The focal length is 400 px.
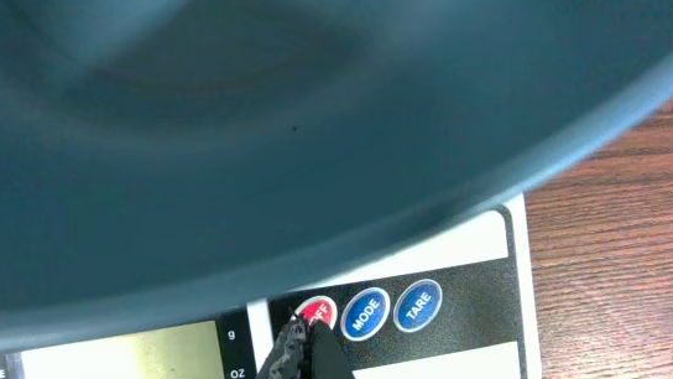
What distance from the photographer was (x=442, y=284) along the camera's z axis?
11.2 cm

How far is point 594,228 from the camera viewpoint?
0.14 meters

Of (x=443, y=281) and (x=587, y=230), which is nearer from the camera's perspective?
(x=443, y=281)

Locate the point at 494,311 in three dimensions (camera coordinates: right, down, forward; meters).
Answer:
(0.044, 0.034, 0.114)

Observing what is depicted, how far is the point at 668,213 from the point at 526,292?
7.1 centimetres

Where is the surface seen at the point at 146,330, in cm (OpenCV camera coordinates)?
(-5.0, 3.7, 10.2)

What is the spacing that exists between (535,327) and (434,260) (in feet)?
0.12

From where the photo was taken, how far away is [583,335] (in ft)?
0.45

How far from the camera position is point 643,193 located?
0.14m

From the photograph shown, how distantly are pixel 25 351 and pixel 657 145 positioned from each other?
0.21m

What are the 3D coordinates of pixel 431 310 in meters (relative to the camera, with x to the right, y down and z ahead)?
(0.026, 0.033, 0.112)

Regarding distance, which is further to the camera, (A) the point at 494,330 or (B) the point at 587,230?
(B) the point at 587,230

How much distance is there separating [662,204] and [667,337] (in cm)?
4.5

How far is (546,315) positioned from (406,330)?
0.183ft

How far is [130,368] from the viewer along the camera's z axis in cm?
10.1

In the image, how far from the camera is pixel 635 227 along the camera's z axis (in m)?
0.14

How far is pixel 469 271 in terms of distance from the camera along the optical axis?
113mm

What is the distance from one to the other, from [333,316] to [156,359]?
0.158ft

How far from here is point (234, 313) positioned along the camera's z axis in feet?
0.34

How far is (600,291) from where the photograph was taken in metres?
0.14

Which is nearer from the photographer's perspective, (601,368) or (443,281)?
(443,281)
